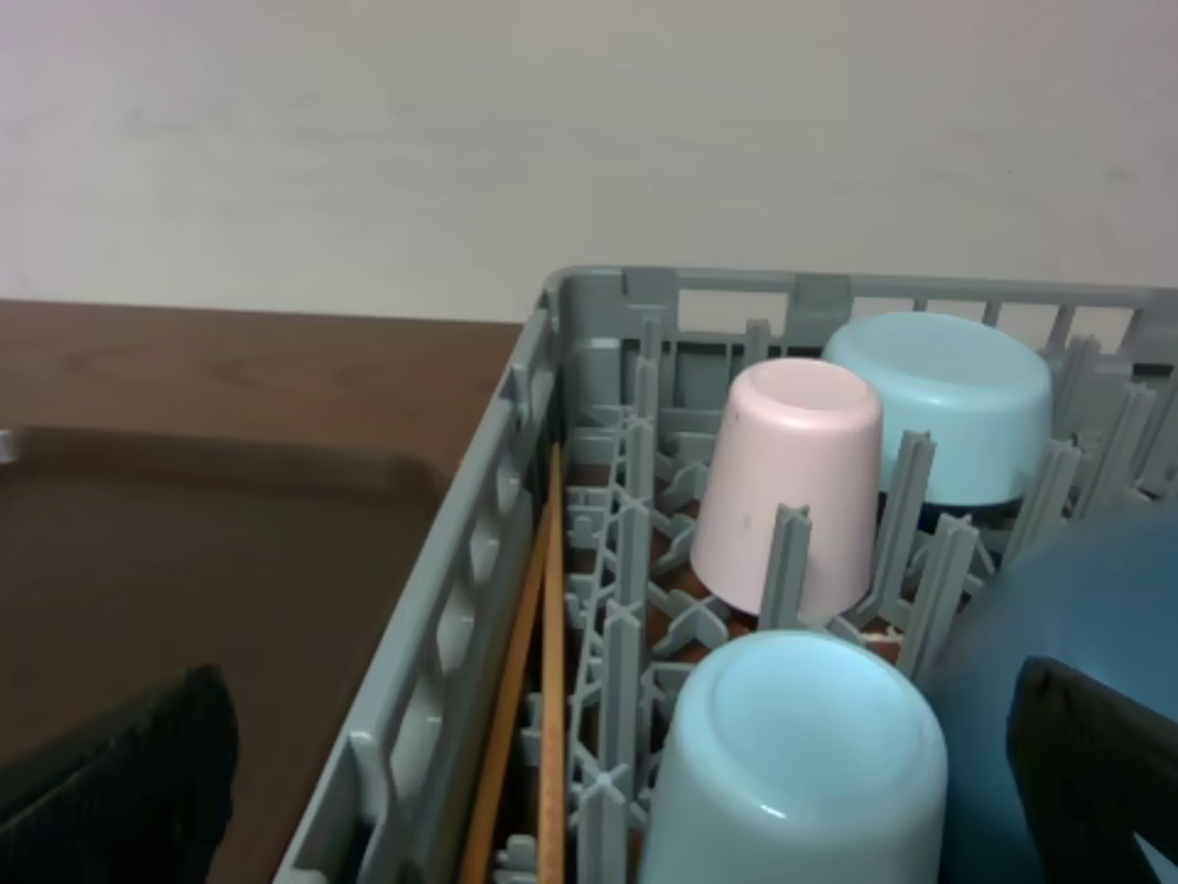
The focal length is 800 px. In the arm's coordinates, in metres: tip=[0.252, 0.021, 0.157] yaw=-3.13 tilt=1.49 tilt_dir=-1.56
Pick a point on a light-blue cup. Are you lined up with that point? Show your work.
Light-blue cup: at (803, 762)
Going straight down, the gripper lands: below the image
Error right in the image ≈ 0.038 m
Error up in the image ≈ 0.042 m
Image right, in the arm's axes = (cos(yaw), sin(yaw)) = (cos(-3.13), sin(-3.13)) = (-1.000, -0.012)
Image up, in the arm's axes = (-sin(yaw), cos(yaw)) = (0.012, -1.000)
Move = error right × image right + error up × image up = 0.038 × (-1.000, -0.012) + 0.042 × (0.012, -1.000) = (-0.037, -0.042) m
New position = tip + move = (0.252, 0.021) + (-0.037, -0.042) = (0.215, -0.021) m
Length of the move = √((-0.037)² + (-0.042)²) = 0.056 m
Lined up (within 0.02 m)? 0.056 ≥ 0.02, so no
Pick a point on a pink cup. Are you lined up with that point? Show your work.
Pink cup: at (798, 443)
Going straight down, the gripper lands: below the image
Error right in the image ≈ 0.066 m
Error up in the image ≈ 0.181 m
Image right, in the arm's axes = (cos(yaw), sin(yaw)) = (cos(-3.13), sin(-3.13)) = (-1.000, -0.012)
Image up, in the arm's axes = (-sin(yaw), cos(yaw)) = (0.012, -1.000)
Move = error right × image right + error up × image up = 0.066 × (-1.000, -0.012) + 0.181 × (0.012, -1.000) = (-0.064, -0.182) m
New position = tip + move = (0.252, 0.021) + (-0.064, -0.182) = (0.188, -0.161) m
Length of the move = √((-0.064)² + (-0.182)²) = 0.193 m
Lined up (within 0.02 m)? 0.193 ≥ 0.02, so no
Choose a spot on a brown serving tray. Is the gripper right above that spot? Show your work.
Brown serving tray: at (62, 563)
Going straight down, the gripper lands: below the image
Error right in the image ≈ -0.259 m
Error up in the image ≈ 0.228 m
Image right, in the arm's axes = (cos(yaw), sin(yaw)) = (cos(-3.13), sin(-3.13)) = (-1.000, -0.012)
Image up, in the arm's axes = (-sin(yaw), cos(yaw)) = (0.012, -1.000)
Move = error right × image right + error up × image up = -0.259 × (-1.000, -0.012) + 0.228 × (0.012, -1.000) = (0.262, -0.225) m
New position = tip + move = (0.252, 0.021) + (0.262, -0.225) = (0.514, -0.204) m
Length of the move = √(0.262² + (-0.225)²) = 0.345 m
Lined up (within 0.02 m)? 0.345 ≥ 0.02, so no
